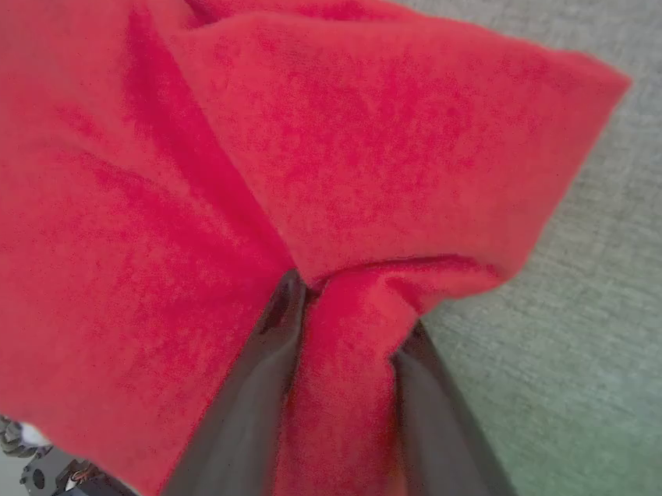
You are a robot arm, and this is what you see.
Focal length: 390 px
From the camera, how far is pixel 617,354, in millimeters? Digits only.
77

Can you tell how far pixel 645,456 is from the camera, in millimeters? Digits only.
76

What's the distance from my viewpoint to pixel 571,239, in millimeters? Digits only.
80

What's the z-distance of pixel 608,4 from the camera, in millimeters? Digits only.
75

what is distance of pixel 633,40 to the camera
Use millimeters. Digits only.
74

